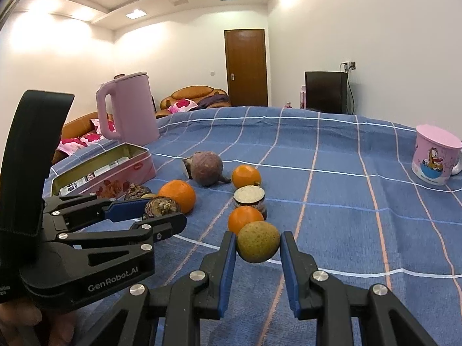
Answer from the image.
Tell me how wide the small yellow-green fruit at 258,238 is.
Roughly 2.4 cm
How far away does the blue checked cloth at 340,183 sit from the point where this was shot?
Roughly 26.7 cm
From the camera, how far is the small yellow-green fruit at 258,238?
Roughly 10.9 cm
